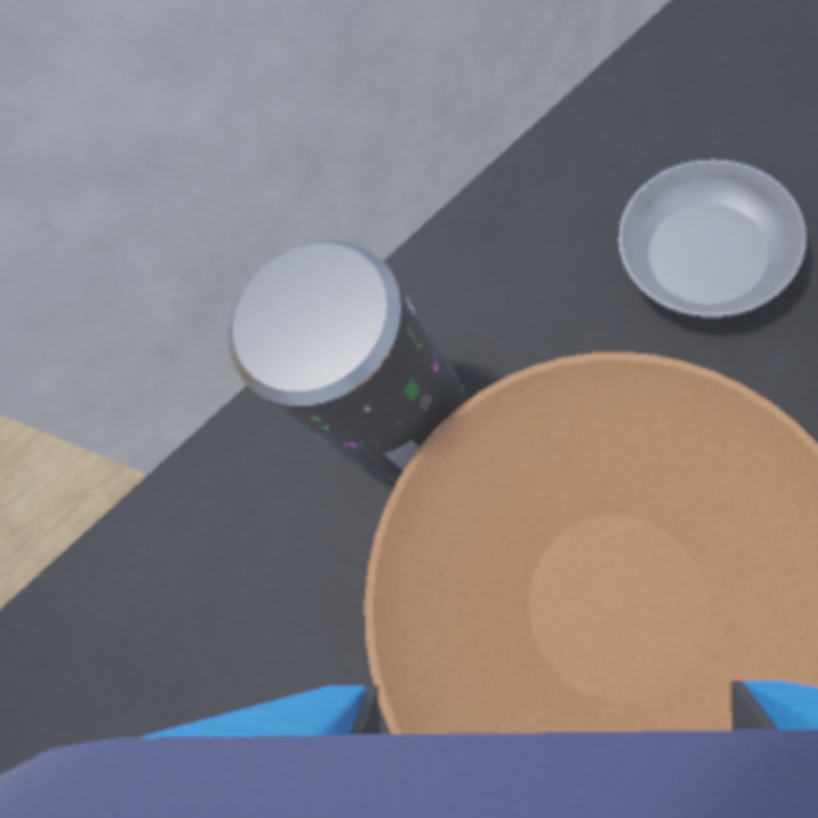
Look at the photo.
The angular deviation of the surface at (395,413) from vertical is 0 degrees.
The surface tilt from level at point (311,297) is 0 degrees.
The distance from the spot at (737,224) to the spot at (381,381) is 8.3 inches.
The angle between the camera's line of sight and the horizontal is 66 degrees.
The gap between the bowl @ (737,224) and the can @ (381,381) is 3.8 inches.
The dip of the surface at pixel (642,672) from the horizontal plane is 0 degrees.
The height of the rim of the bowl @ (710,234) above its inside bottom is 0.7 inches.
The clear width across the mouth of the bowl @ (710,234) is 3.2 inches.
